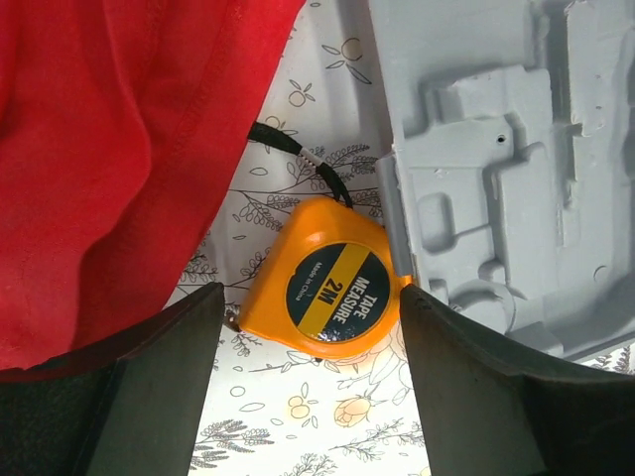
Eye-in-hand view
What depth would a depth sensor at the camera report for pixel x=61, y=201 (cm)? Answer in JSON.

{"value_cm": 11.7}

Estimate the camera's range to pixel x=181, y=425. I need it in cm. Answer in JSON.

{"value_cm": 10.3}

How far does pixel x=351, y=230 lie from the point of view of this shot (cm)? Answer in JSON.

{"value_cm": 14.2}

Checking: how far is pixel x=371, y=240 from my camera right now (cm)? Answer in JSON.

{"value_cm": 14.4}

